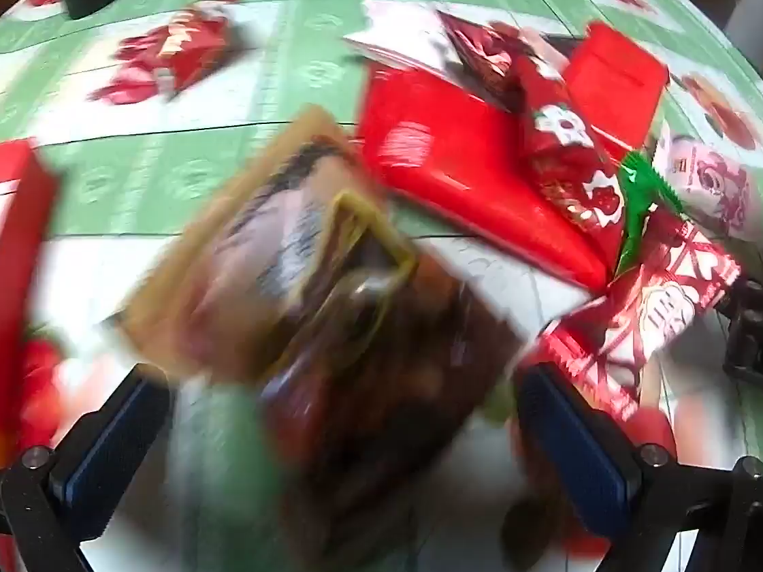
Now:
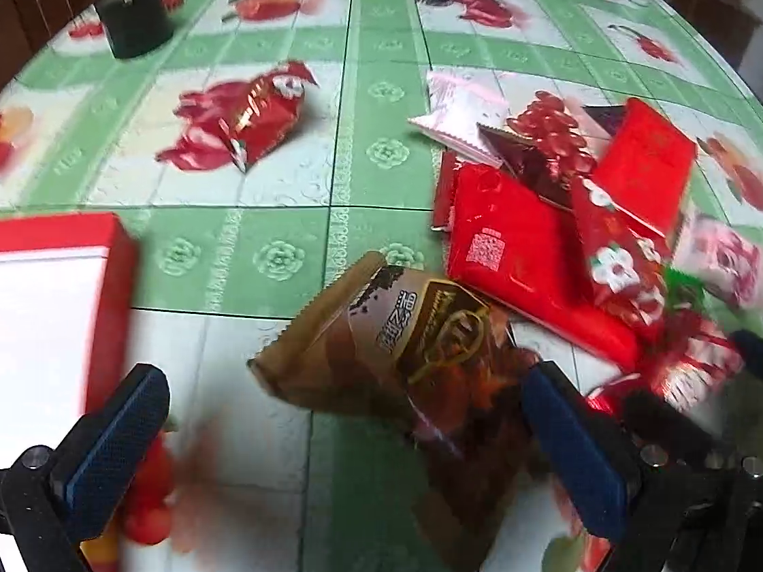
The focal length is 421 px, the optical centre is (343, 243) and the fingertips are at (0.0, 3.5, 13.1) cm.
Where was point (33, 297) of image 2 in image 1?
out of view
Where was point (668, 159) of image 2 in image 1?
[635, 77]
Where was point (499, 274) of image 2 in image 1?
[424, 169]
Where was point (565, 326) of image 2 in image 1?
[514, 237]
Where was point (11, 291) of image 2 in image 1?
out of view
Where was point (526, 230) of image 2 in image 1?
[461, 128]
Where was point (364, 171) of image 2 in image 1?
[292, 90]
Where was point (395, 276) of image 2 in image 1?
[299, 175]
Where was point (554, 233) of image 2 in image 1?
[497, 135]
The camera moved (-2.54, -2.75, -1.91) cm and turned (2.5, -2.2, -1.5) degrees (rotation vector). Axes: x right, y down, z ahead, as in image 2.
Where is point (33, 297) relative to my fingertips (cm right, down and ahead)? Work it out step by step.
In image 1: out of view, so can't triangulate
Estimated depth ≈ 15.7 cm
Right of the camera ≈ -14.6 cm
Down from the camera ≈ 2.5 cm
From the fingertips = (right, down, depth) - fingertips = (-14.6, 2.5, 15.7) - (0.0, 3.5, 13.1) = (-14.6, -1.0, 2.6) cm
Is that point where the fingertips would close? no
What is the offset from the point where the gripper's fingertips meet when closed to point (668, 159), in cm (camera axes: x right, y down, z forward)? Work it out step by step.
In image 1: (635, 77)
Lens distortion: too large to triangulate
Estimated depth ≈ 19.0 cm
Right of the camera ≈ 19.2 cm
Down from the camera ≈ -5.0 cm
From the fingertips = (right, down, depth) - fingertips = (19.2, -5.0, 19.0) - (0.0, 3.5, 13.1) = (19.2, -8.5, 5.9) cm
Is that point where the fingertips would close? no
